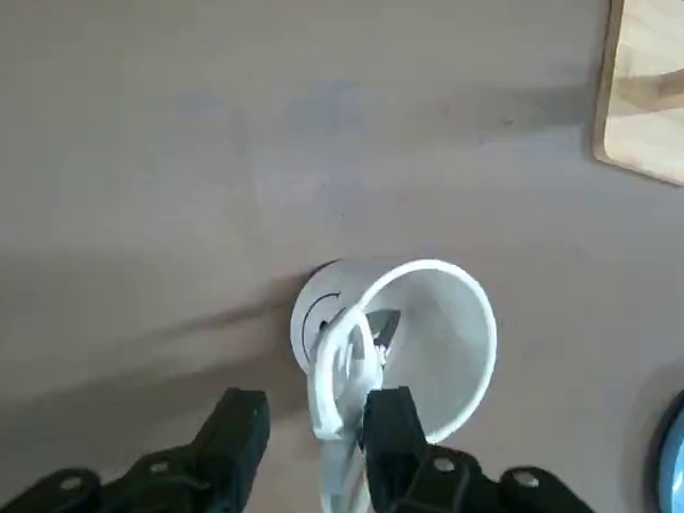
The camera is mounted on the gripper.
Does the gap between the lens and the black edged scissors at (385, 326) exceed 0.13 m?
yes
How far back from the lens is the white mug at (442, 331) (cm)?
26.0 cm
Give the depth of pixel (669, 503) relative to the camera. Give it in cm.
43.4 cm
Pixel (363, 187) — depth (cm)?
29.5 cm
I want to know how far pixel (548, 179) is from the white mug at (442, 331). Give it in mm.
190 mm
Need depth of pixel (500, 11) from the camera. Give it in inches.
13.2 in
